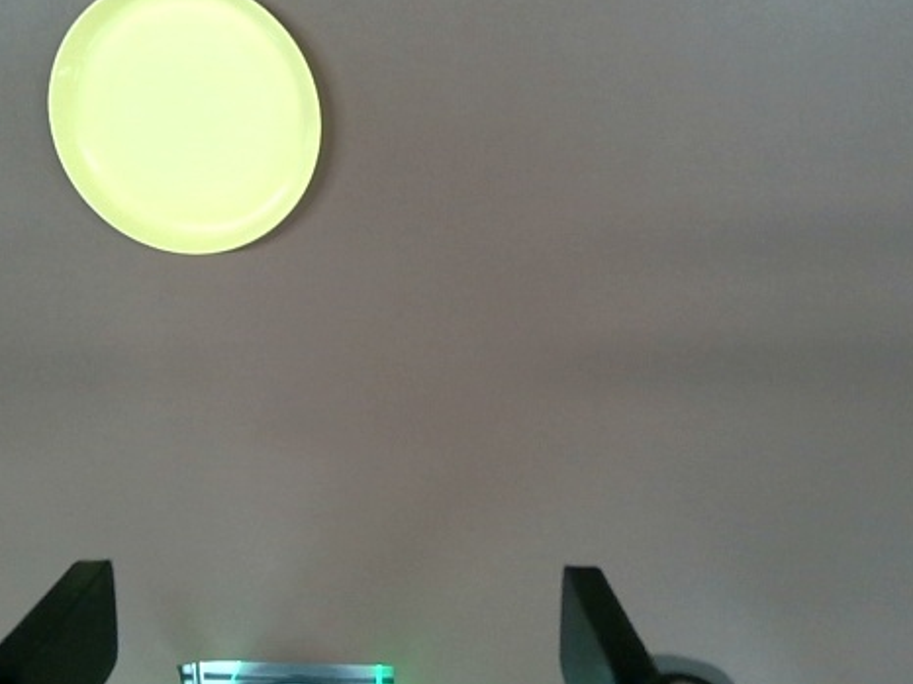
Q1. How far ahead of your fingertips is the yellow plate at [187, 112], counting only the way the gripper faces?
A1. Approximately 384 mm.

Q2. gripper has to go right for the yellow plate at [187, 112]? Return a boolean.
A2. False

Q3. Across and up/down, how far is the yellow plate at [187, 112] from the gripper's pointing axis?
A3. 132 mm to the left; 153 mm up.

